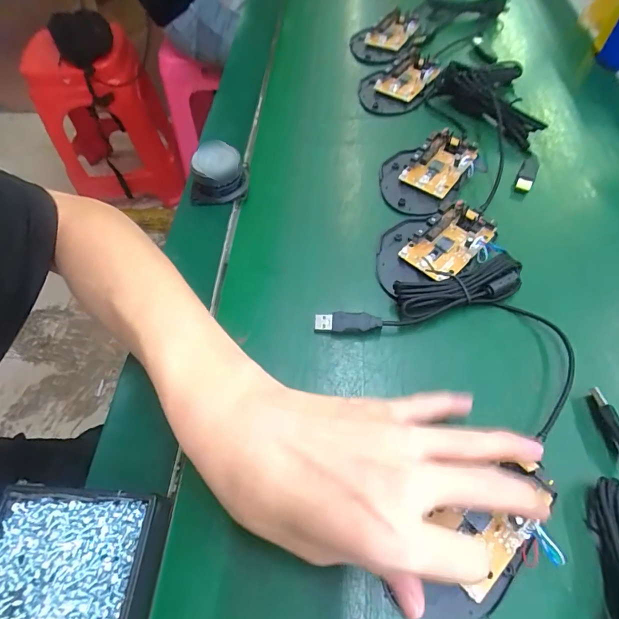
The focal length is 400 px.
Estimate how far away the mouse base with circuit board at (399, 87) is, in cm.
42.4
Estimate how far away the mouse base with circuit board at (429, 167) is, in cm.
35.4
